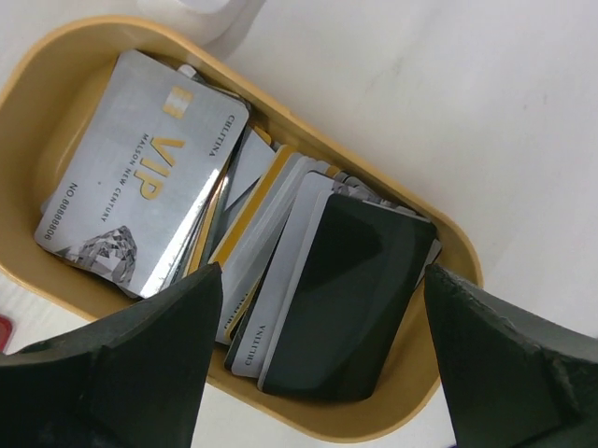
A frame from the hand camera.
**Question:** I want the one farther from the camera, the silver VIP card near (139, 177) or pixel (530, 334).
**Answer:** silver VIP card near (139, 177)

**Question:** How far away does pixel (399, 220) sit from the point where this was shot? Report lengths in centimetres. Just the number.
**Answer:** 16.5

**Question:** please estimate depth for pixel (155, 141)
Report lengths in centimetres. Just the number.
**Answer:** 16.2

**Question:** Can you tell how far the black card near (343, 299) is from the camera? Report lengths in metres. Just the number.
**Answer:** 0.170

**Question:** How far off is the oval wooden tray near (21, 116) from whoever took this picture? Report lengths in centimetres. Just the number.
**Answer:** 14.7

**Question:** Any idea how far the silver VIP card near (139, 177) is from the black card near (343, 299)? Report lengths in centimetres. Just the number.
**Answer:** 9.6

